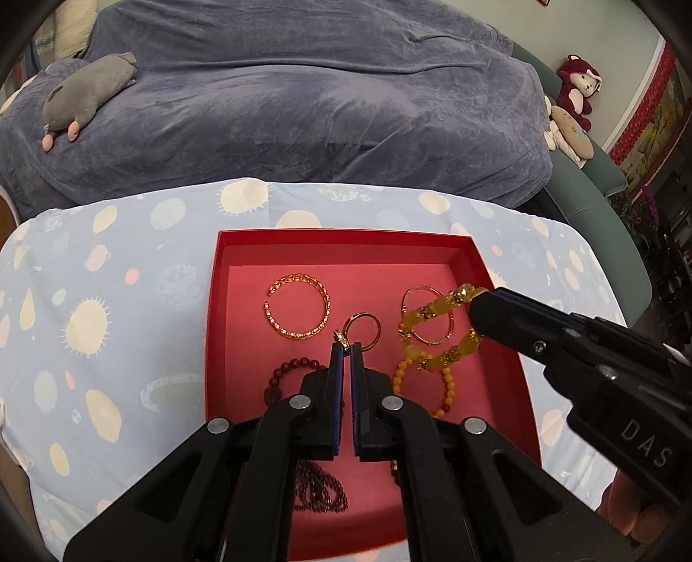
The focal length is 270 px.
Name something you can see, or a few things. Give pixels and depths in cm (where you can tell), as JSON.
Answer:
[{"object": "gold open bangle", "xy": [299, 313]}, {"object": "thin gold ring", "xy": [366, 328]}, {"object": "yellow bead bracelet", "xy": [432, 328]}, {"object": "orange bead bracelet", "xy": [447, 384]}, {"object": "blue-grey blanket", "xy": [302, 108], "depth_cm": 57.1}, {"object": "red open box", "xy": [467, 250], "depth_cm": 25.6}]

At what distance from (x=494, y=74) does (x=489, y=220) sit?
1.031 meters

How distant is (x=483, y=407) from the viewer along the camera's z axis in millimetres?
208

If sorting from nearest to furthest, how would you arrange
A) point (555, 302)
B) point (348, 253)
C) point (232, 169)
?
point (348, 253)
point (555, 302)
point (232, 169)

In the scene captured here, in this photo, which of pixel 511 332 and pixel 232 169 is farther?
pixel 232 169

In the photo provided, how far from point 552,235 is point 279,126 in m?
0.670

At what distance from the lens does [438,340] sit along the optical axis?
0.777 feet

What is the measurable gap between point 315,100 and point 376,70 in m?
0.431

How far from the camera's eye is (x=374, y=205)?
317 millimetres

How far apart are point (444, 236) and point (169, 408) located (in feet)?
0.945

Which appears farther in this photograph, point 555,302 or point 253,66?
point 253,66

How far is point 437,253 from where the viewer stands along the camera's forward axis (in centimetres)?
26.9

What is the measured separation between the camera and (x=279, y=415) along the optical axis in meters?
0.071

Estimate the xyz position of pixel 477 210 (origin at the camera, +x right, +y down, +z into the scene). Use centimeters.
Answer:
(20.3, -10.9, 37.0)

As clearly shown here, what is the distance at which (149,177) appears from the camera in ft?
1.785

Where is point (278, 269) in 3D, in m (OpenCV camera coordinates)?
(-0.063, -0.011, 0.241)

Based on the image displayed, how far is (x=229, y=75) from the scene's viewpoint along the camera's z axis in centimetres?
59.9

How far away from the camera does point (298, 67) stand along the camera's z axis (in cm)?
67.8
